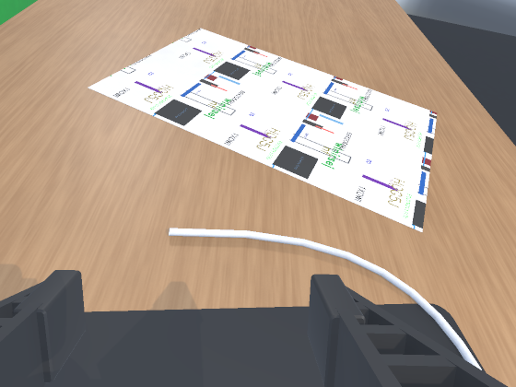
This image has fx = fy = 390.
Tell me which way, left or right, the TCP should go for the sheet of paper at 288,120. Format: JSON Answer: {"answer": "right"}
Advance the TCP 14 cm along its approach direction: would it remain short of the sheet of paper? Format: JSON Answer: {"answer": true}
Tell me the sideways distance I'd have to cover to line up with the surface at 20,125. (Unit: cm) Format: JSON Positive means right. Answer: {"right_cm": -14.7}
From the wrist camera, does the surface at 427,299 show up left or right of the gripper? Format: JSON Answer: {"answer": "right"}
Is the gap between the fingertips and the surface at 52,193 smaller than 10 cm? Format: JSON Answer: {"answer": false}
Is the surface at 427,299 beyond where the jaws end up after a 8 cm advance along their pointing direction? Format: JSON Answer: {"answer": true}
What's the approach distance from the fingertips to the surface at 20,125 in cm? Format: JSON Answer: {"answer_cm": 18.6}
